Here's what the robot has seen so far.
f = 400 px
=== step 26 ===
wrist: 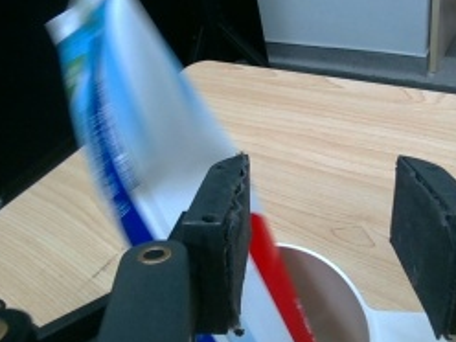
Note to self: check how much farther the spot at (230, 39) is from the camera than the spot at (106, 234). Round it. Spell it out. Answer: One hundred twelve centimetres
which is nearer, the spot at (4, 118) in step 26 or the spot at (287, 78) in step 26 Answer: The spot at (287, 78) in step 26
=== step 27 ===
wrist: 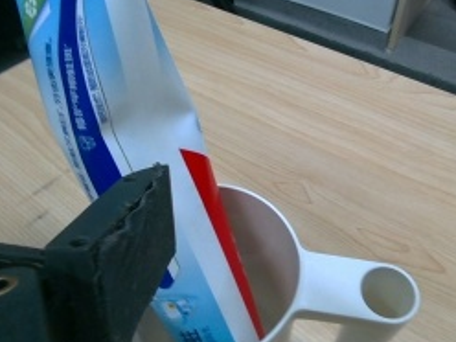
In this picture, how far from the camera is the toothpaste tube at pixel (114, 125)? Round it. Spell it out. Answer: Thirteen centimetres
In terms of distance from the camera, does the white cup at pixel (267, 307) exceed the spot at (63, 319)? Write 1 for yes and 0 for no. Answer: 1
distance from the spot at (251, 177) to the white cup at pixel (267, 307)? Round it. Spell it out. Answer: Thirteen centimetres
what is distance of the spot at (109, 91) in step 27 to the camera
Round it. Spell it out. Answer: Twelve centimetres
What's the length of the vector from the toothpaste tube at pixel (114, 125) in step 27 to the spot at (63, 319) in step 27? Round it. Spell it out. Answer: Seven centimetres
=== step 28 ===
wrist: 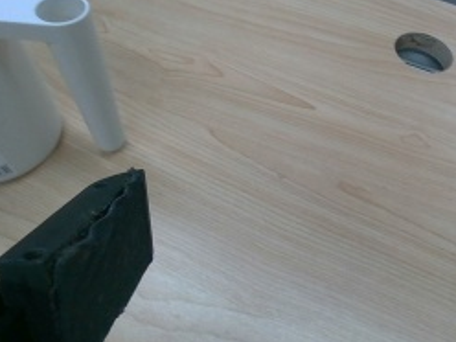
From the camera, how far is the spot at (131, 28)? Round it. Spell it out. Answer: Thirty-two centimetres
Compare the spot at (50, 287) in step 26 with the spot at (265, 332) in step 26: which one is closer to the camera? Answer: The spot at (265, 332) in step 26
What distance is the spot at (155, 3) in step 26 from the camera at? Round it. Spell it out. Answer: One hundred sixty centimetres
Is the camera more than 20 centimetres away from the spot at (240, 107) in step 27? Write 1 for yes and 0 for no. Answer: 1
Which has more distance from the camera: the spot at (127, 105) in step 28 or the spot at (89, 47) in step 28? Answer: The spot at (127, 105) in step 28
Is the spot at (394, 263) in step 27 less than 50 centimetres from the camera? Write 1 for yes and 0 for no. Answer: 1
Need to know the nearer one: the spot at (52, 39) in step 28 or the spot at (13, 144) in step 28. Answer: The spot at (52, 39) in step 28
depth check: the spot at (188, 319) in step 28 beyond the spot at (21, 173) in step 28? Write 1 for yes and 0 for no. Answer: 0
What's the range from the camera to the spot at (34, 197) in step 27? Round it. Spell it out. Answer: Thirty-one centimetres
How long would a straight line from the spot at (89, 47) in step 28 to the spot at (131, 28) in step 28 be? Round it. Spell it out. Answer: Fifteen centimetres
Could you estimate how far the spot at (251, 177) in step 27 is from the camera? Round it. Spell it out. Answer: Thirty centimetres
